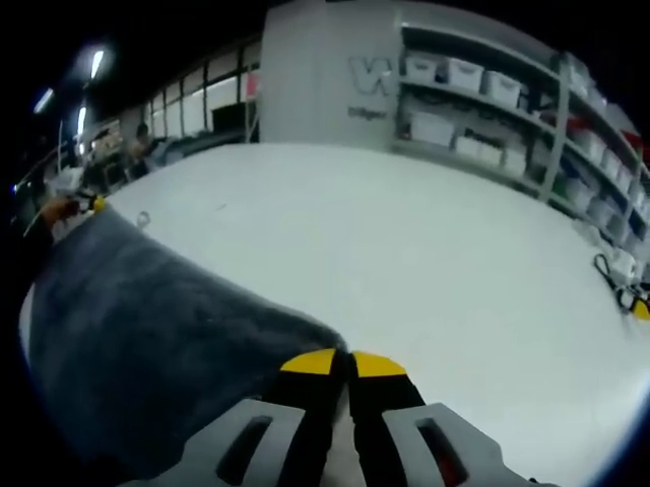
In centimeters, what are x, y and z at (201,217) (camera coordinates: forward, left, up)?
(24.8, 18.9, 4.8)

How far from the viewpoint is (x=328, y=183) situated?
1.187ft

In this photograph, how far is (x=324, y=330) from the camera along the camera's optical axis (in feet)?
0.42

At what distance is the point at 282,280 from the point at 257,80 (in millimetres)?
2879

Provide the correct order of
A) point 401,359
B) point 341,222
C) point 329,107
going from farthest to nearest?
1. point 329,107
2. point 341,222
3. point 401,359

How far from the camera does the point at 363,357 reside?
99 millimetres

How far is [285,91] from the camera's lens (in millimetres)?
1992

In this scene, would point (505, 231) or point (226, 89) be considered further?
point (226, 89)

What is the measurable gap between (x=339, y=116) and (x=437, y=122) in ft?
3.65

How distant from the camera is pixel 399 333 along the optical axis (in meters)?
0.13

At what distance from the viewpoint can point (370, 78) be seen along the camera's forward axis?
5.680 ft

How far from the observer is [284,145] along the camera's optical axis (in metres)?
0.74

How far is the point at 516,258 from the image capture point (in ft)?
0.69

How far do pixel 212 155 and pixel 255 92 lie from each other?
2045mm

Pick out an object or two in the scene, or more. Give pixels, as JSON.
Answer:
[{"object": "grey cloth", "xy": [152, 325]}]

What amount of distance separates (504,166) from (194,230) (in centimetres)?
225.6

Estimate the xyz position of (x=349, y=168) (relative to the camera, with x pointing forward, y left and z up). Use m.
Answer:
(0.446, -0.022, 0.184)

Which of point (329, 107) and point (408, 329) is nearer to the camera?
point (408, 329)
